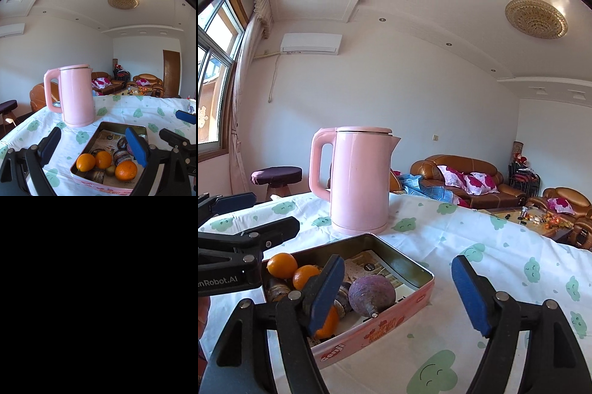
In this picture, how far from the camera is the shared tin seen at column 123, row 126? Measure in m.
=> 0.27
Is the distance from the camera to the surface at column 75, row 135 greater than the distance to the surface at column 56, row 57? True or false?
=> False.
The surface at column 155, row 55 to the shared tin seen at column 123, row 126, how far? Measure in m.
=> 4.48
